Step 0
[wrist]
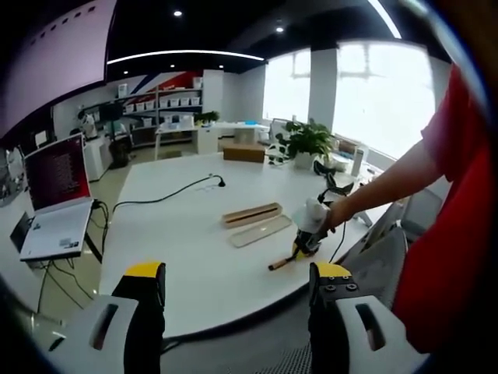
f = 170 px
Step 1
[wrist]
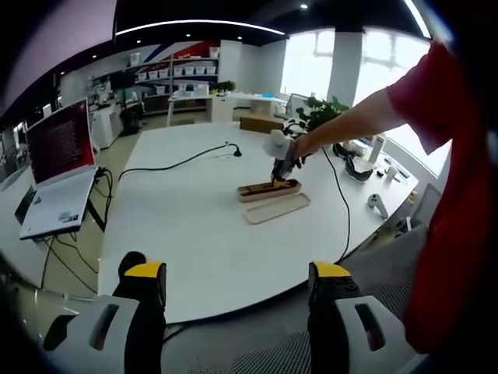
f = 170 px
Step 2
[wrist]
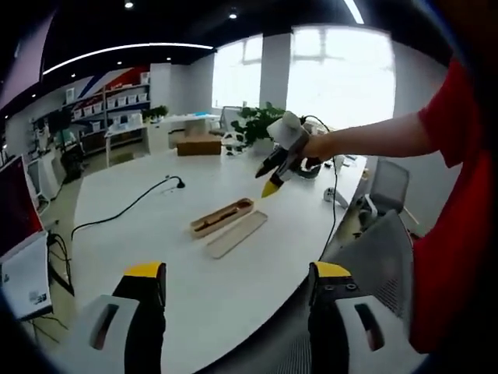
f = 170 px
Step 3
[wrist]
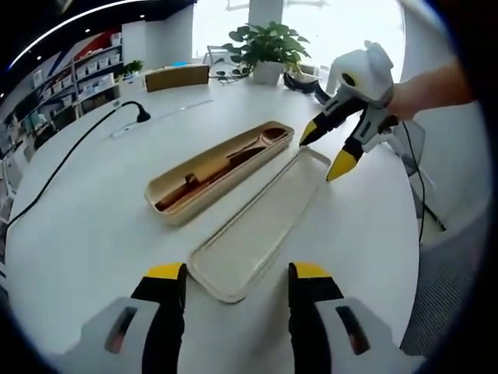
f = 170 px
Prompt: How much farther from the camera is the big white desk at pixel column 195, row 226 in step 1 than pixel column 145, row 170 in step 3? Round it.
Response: 22 centimetres

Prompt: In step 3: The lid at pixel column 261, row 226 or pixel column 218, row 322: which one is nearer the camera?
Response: Pixel column 218, row 322

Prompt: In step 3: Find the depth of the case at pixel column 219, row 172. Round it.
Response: 18 centimetres

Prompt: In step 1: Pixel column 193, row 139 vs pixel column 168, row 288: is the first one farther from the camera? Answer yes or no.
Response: Yes

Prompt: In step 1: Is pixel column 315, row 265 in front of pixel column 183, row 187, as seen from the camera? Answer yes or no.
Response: Yes

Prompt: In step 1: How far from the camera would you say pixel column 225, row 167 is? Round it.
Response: 67 centimetres

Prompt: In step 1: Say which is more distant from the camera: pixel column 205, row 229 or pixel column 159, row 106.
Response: Pixel column 159, row 106

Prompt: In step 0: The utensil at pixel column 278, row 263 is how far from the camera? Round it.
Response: 41 centimetres

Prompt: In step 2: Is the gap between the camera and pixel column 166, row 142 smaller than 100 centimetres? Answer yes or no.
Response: No

